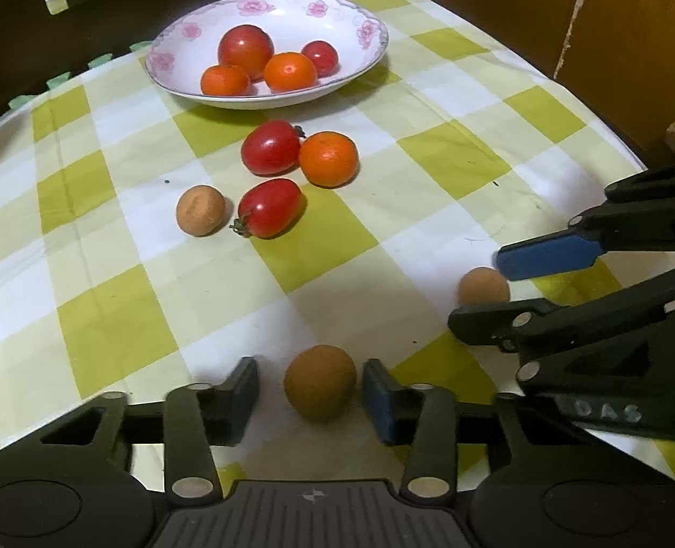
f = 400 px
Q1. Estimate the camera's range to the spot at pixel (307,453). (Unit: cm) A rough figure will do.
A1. About 15 cm from the camera.

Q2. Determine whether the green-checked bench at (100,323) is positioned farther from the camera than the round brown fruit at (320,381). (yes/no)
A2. Yes.

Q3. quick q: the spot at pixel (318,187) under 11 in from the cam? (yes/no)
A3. Yes.

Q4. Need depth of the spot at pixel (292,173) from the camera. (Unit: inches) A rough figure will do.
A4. Around 9 in.

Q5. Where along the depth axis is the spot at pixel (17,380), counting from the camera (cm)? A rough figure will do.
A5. Depth: 15 cm.

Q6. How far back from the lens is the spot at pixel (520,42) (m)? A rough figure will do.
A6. Somewhere near 0.67 m.

